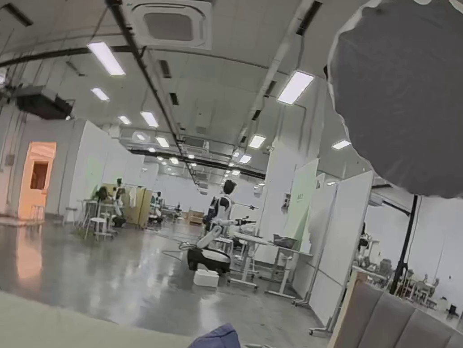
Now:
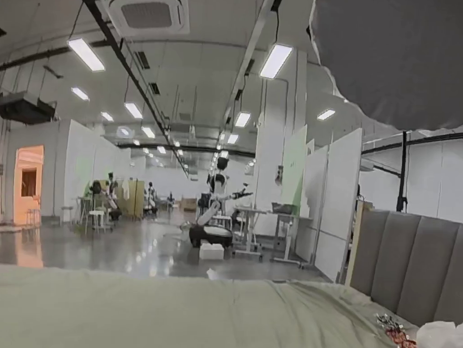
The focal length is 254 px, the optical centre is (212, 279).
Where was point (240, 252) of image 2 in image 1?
[235, 281]
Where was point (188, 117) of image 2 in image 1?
[204, 131]
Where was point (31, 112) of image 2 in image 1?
[47, 107]
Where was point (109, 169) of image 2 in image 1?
[118, 174]
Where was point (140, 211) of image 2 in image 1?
[144, 221]
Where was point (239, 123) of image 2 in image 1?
[253, 144]
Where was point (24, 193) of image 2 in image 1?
[33, 185]
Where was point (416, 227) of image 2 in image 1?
[406, 320]
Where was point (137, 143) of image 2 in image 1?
[151, 150]
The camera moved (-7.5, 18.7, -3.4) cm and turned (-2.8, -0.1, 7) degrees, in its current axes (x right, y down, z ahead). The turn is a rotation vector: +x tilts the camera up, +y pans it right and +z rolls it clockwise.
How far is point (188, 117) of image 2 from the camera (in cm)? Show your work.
Match in image 1: (204, 131)
Lens distortion: too large to triangulate
Depth by eye: about 673.0 cm
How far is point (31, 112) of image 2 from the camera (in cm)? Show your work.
Match in image 1: (47, 107)
Lens distortion: too large to triangulate
Depth by eye: about 456.0 cm
